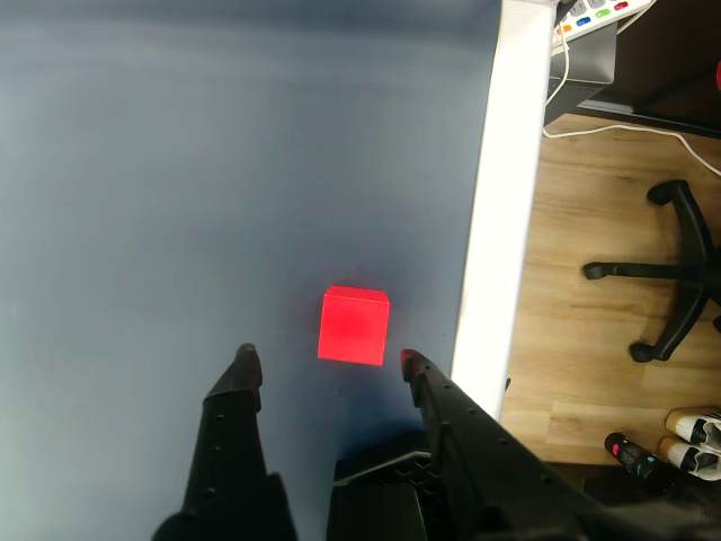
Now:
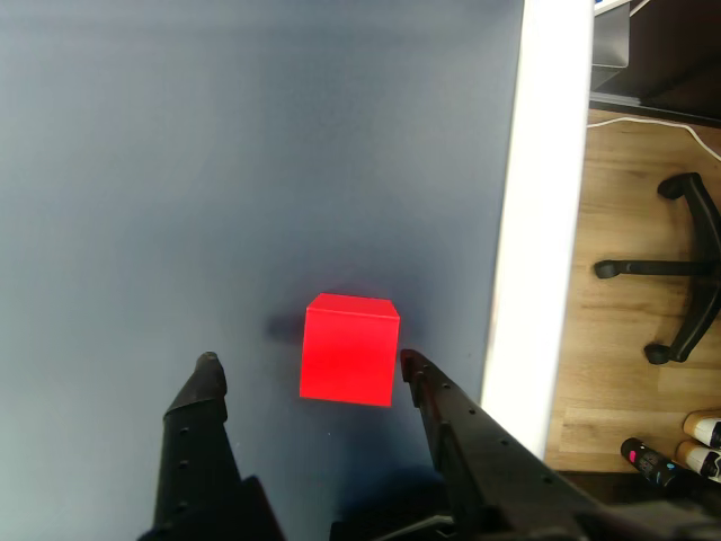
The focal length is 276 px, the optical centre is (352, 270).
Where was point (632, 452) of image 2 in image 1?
[615, 446]
